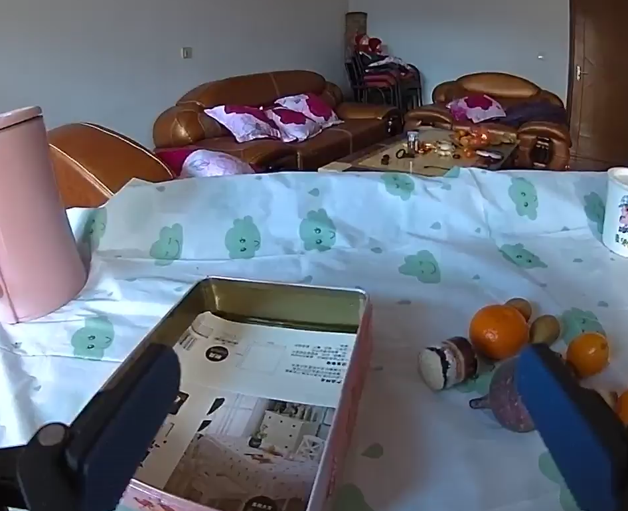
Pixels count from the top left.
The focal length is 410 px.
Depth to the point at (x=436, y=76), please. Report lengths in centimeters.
The camera is 408cm from the point at (x=436, y=76).

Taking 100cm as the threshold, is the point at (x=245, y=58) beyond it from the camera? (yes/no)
yes

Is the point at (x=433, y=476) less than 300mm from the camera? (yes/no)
yes

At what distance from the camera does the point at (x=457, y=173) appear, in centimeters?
The camera is 52cm from the point at (x=457, y=173).

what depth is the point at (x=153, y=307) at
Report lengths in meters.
Around 0.37m.

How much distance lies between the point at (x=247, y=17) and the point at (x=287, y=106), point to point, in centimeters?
Around 98cm.

